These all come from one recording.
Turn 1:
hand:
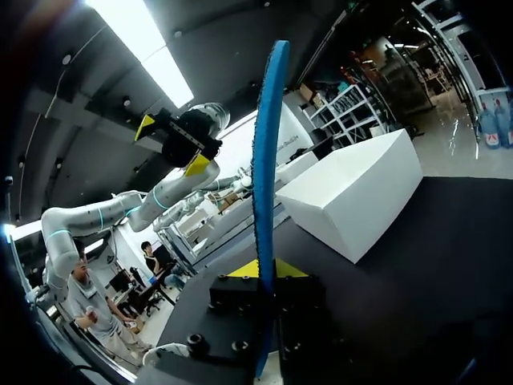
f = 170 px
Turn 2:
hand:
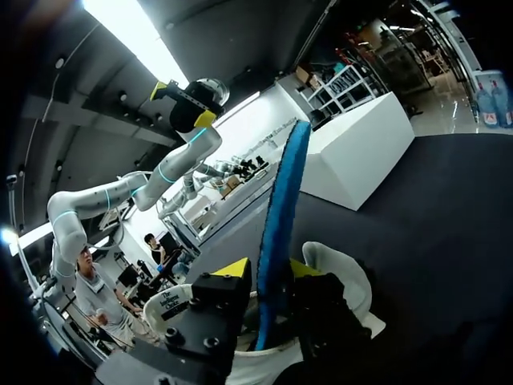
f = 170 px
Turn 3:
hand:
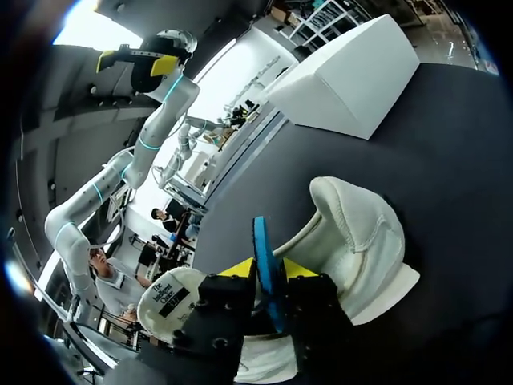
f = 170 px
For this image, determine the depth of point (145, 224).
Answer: About 4.65 m
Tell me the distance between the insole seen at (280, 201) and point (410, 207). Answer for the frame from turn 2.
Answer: About 0.25 m
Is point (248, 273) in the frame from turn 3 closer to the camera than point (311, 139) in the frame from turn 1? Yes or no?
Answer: Yes
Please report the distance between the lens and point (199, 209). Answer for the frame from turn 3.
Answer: About 2.07 m
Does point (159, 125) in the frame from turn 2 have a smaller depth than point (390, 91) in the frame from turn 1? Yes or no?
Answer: No
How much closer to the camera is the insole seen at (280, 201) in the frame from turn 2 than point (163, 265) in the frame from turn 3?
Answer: 3.62 m
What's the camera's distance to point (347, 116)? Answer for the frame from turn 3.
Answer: About 0.22 m
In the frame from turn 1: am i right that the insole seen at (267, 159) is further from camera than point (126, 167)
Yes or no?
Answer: No
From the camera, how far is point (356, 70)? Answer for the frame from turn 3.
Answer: About 0.17 m
